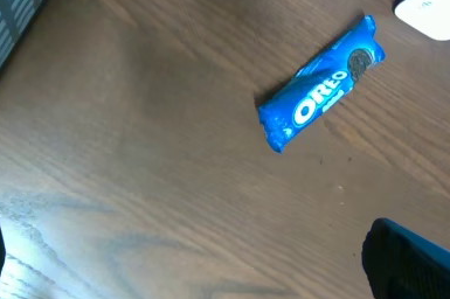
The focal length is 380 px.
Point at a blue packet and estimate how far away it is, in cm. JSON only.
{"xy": [327, 76], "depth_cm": 41.6}
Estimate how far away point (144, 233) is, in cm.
38.9
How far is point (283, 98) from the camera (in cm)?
40.8
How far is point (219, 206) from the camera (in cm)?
40.9
